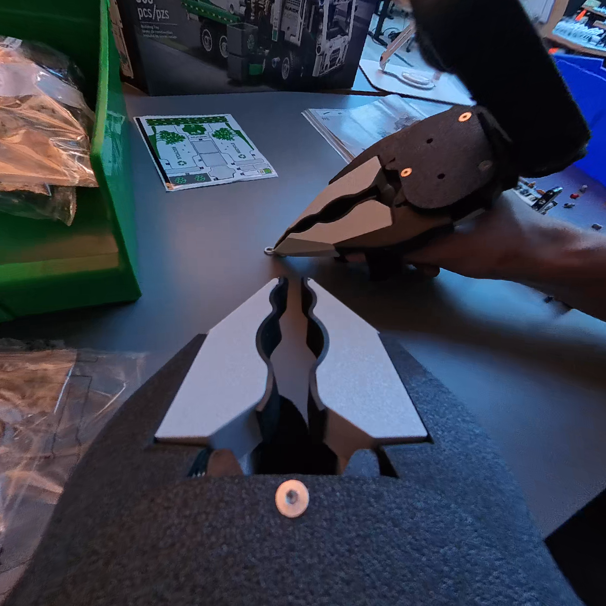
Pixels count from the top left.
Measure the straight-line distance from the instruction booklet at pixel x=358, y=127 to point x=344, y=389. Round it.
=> approximately 45 centimeters
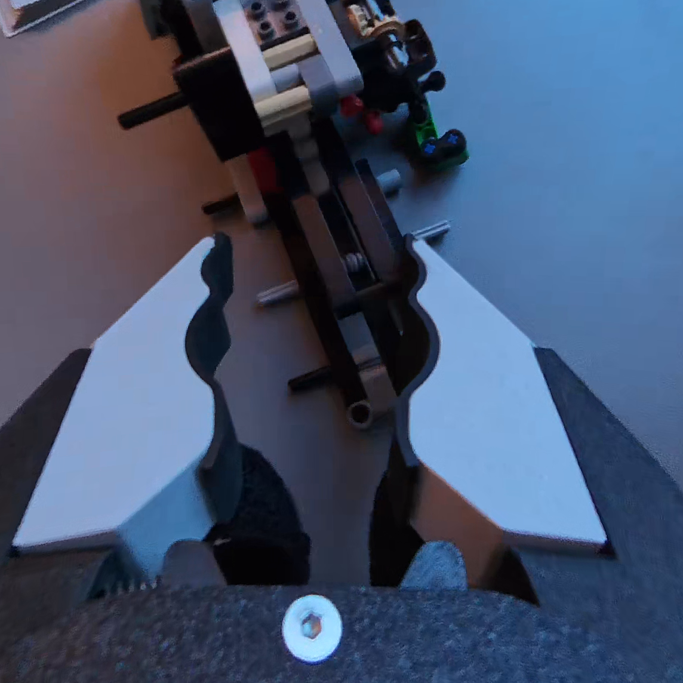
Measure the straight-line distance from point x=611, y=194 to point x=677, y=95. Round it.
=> approximately 5 centimeters
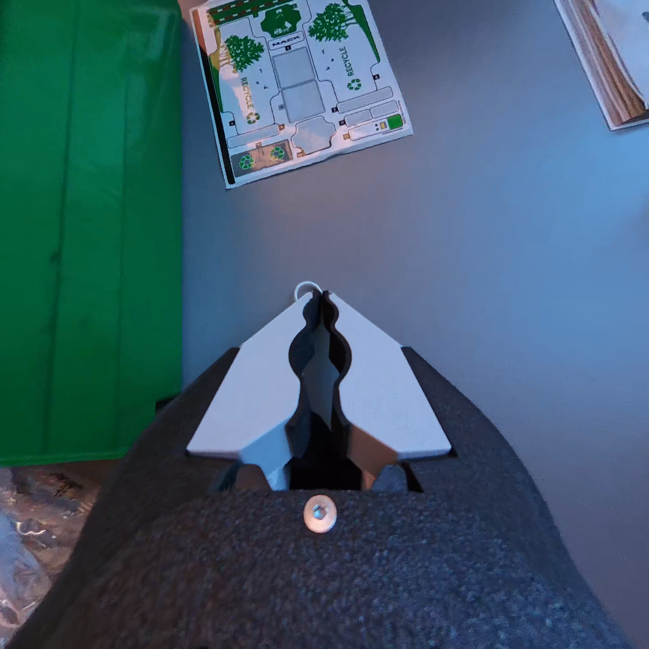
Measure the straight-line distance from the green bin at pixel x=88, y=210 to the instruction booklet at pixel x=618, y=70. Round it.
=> approximately 27 centimeters
